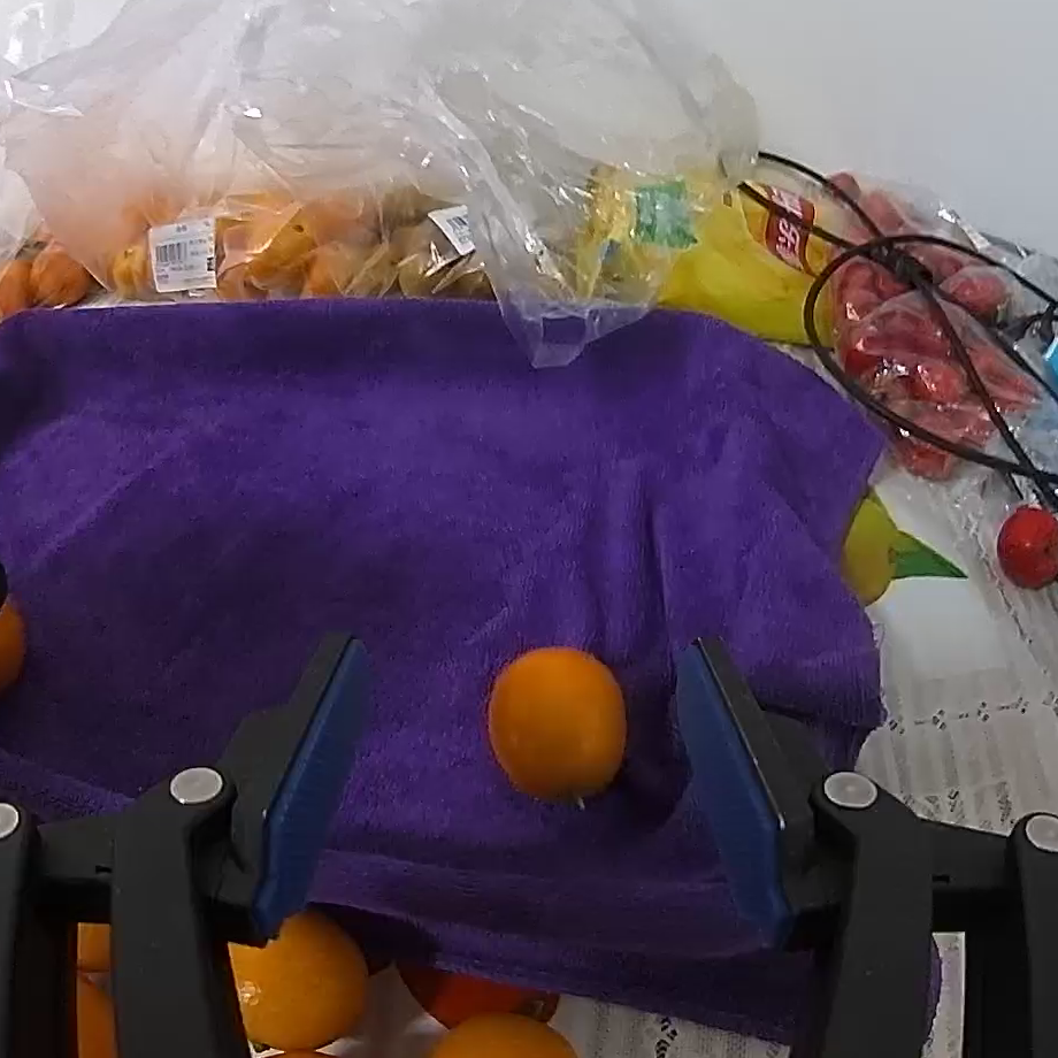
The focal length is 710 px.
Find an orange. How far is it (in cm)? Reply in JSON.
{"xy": [557, 704], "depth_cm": 14.8}
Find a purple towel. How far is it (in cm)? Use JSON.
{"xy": [199, 491], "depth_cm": 23.8}
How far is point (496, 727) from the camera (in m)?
0.15
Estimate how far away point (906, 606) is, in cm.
19.7
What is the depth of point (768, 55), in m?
0.33
